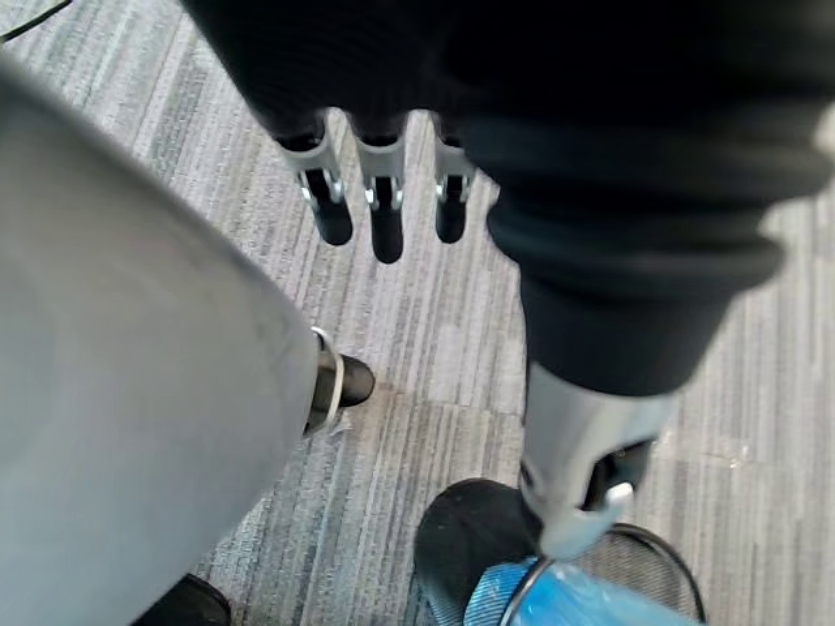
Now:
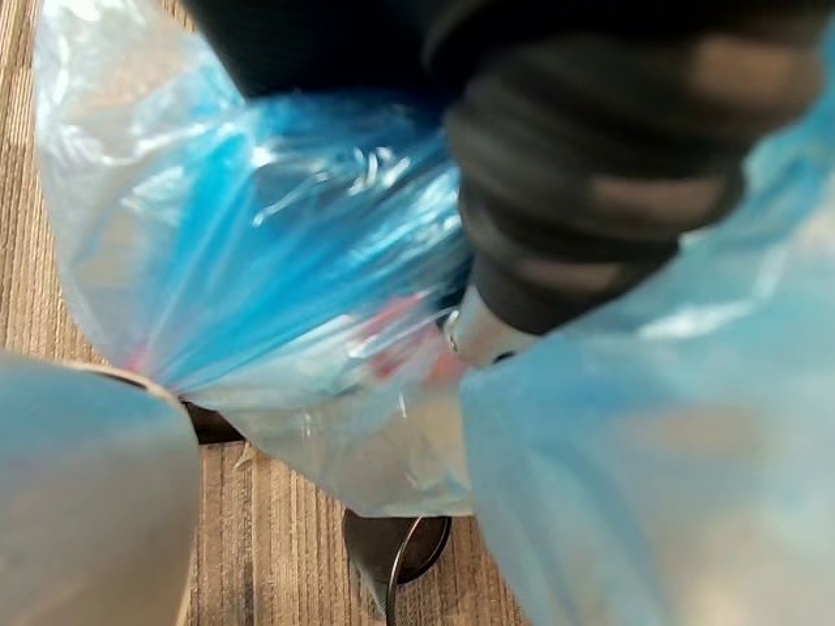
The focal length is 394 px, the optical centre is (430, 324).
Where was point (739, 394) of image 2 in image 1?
out of view
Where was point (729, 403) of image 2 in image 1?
out of view
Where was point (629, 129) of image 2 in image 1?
on the gripper
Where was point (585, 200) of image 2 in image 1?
moved
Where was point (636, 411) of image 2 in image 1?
out of view
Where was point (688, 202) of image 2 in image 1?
moved
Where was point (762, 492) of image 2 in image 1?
out of view
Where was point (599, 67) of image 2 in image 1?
on the gripper
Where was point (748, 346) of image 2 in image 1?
out of view
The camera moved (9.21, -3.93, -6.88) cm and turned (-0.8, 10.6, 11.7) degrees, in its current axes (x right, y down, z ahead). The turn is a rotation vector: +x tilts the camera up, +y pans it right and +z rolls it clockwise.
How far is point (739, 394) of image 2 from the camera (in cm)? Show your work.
Same point in image 1: out of view, so can't triangulate
Estimated depth ≈ 6.0 cm
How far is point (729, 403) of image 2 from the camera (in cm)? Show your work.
Same point in image 1: out of view, so can't triangulate
Estimated depth ≈ 6.0 cm
